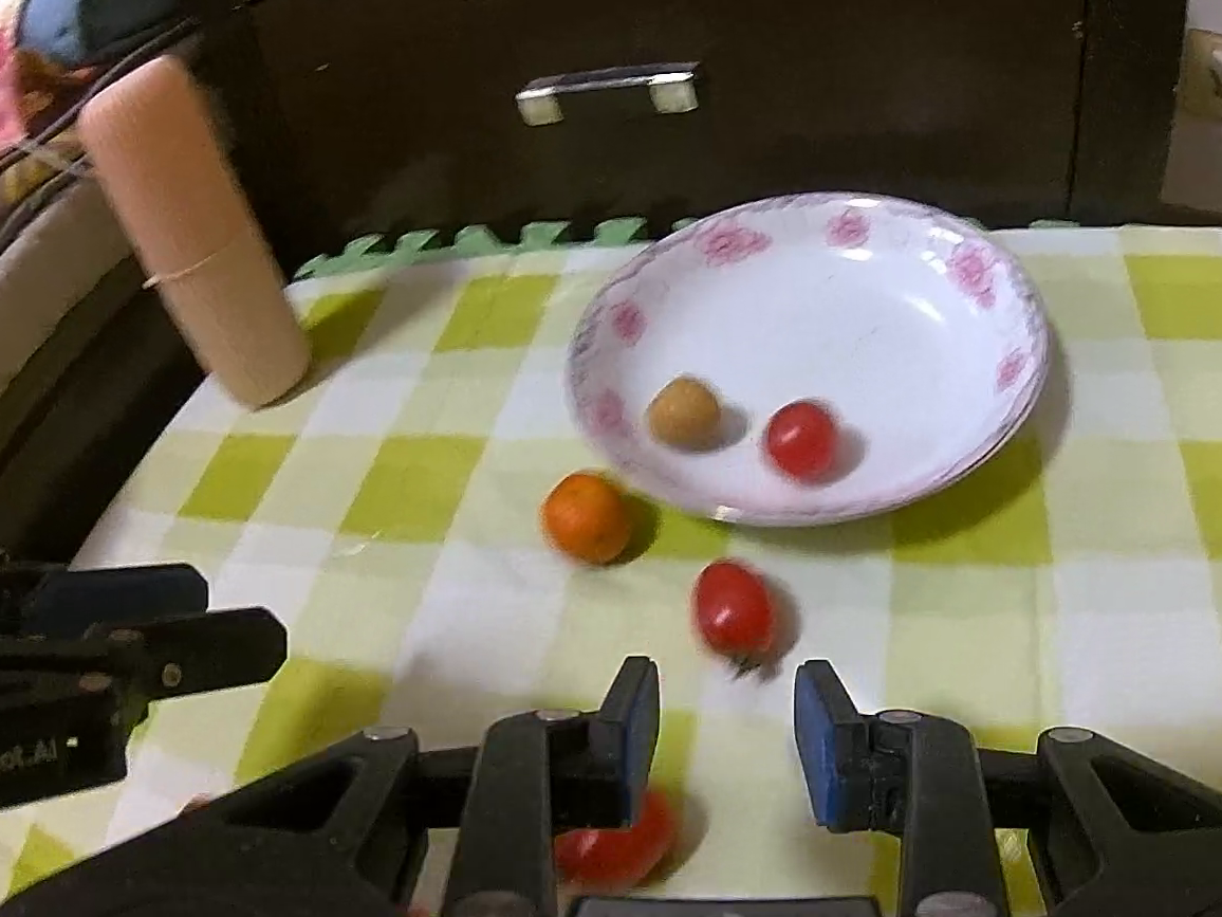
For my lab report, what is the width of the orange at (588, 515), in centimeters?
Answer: 3
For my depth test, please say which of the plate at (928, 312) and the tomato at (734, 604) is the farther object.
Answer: plate
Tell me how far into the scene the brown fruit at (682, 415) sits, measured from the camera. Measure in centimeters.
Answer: 28
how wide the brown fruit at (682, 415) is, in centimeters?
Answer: 3
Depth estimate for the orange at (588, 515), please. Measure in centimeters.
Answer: 27
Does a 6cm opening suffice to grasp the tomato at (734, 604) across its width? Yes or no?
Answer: yes
